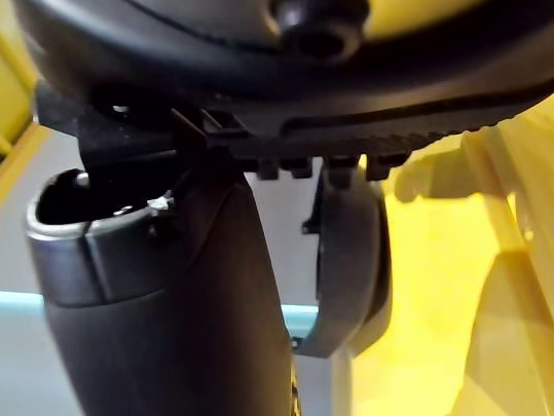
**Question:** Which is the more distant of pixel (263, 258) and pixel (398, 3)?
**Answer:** pixel (263, 258)

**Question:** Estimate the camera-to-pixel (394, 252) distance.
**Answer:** 14.5 cm

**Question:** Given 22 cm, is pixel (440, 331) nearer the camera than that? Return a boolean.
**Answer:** true

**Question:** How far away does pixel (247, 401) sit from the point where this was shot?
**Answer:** 6.8 cm

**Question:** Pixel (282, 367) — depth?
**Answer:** 7.3 cm

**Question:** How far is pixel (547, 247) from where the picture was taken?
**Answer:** 8.5 cm

